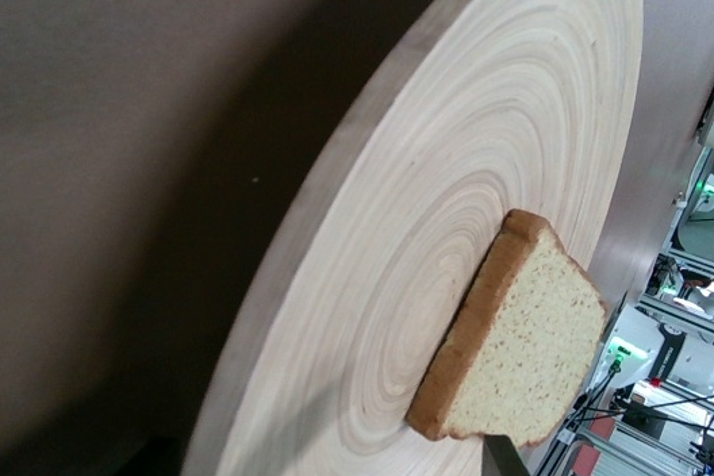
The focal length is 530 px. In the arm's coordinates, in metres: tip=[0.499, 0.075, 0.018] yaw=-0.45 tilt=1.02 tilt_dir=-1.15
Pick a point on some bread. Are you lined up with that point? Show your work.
Bread: at (513, 360)
Going straight down, the gripper lands at: (314, 432)
Offset right in the image ~ 0.119 m
Offset up in the image ~ -0.063 m, ignoring height (the point only appears above the landing spot because of the viewpoint)
Image right, in the arm's axes = (cos(yaw), sin(yaw)) = (cos(-0.45), sin(-0.45)) = (0.900, -0.435)
Image up, in the arm's axes = (-sin(yaw), cos(yaw)) = (0.435, 0.900)
Move = offset right * image right + offset up * image up = 0.119 * (0.900, -0.435) + (-0.063) * (0.435, 0.900) = (0.080, -0.108) m
New position = tip + move = (0.499, 0.075) + (0.080, -0.108) = (0.579, -0.033) m
Distance to move = sqrt(0.080**2 + (-0.108)**2) = 0.134 m
Lined up (within 0.02 m)? 0.134 >= 0.02, so no
